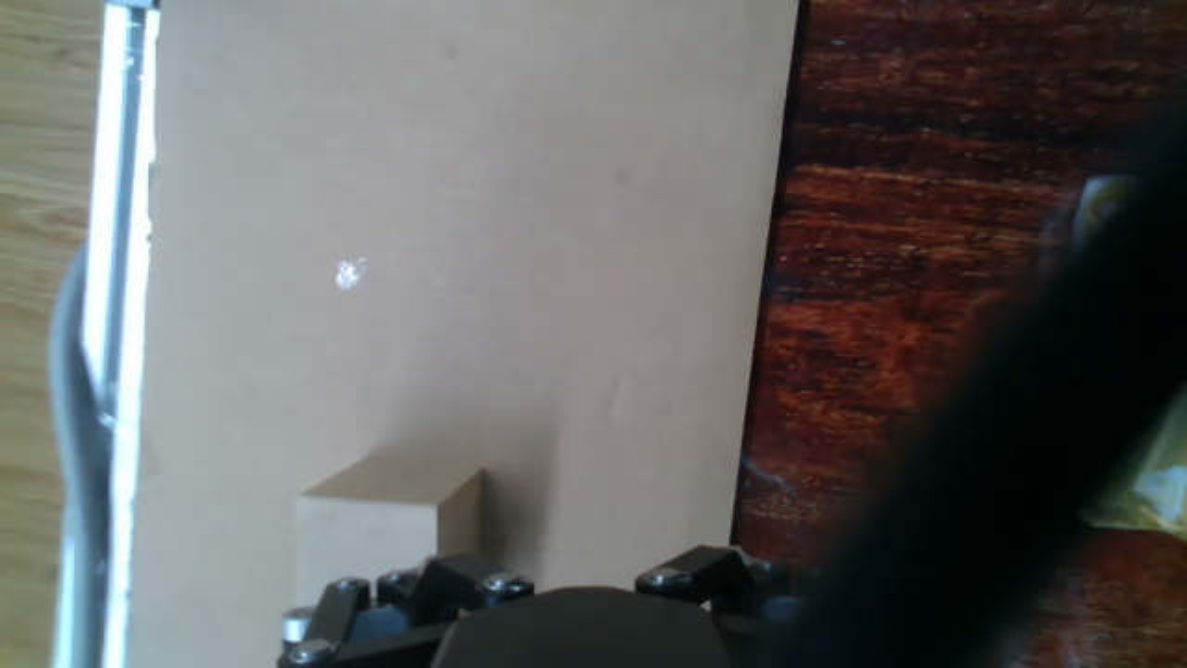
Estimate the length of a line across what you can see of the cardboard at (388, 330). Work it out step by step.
Actual size ≈ 28.9 cm
Edges: (146, 319), (752, 347)
Size in pixels = sqrt((752 - 146)^2 + (347 - 319)^2) = 607 px
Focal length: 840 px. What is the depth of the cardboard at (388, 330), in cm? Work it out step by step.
Distance = focal length * actual size / size in pixels = 840 * 28.9 / 607 = 40.0 cm
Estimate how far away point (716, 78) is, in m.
0.357
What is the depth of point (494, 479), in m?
0.385
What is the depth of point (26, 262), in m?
0.424
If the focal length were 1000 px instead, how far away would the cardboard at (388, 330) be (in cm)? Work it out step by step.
Distance = focal length * actual size / size in pixels = 1000 * 28.9 / 607 = 47.6 cm
